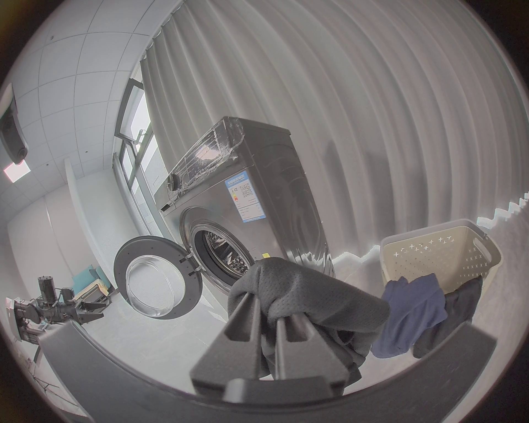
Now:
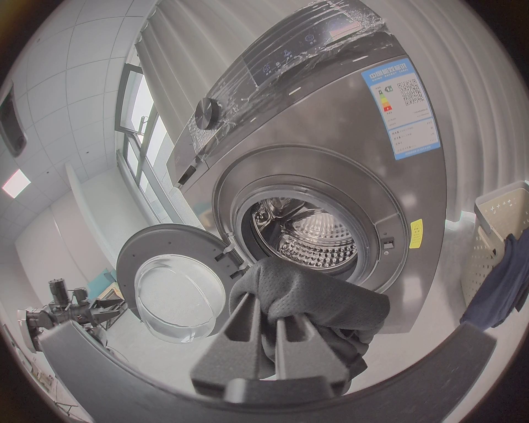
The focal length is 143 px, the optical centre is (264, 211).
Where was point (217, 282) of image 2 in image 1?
[180, 277]
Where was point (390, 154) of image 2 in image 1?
[241, 220]
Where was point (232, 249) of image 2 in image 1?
[191, 256]
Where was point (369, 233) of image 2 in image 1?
[248, 256]
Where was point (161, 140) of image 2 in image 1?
[153, 151]
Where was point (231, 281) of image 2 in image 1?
[190, 278]
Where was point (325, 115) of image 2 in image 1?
[215, 199]
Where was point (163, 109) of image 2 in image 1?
[158, 130]
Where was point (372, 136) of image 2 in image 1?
[233, 211]
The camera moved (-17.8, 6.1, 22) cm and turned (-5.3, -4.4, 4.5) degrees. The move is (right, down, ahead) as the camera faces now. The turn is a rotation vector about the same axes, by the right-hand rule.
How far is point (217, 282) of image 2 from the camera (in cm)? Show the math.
Same point in image 1: (180, 277)
Lens distortion: too large to triangulate
Depth ≈ 40.0 cm
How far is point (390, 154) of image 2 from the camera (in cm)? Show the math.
Same point in image 1: (241, 220)
Lens distortion: too large to triangulate
Depth ≈ 13.0 cm
